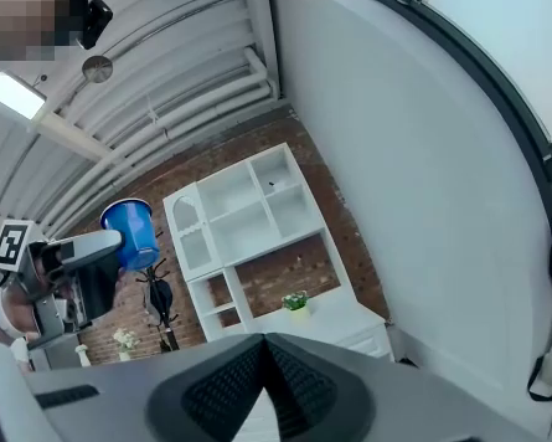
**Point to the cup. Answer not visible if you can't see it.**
<130, 234>

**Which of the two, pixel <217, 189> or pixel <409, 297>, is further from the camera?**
pixel <217, 189>

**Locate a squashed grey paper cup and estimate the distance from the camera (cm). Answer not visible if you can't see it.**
not visible

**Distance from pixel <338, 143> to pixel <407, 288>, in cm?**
105.8

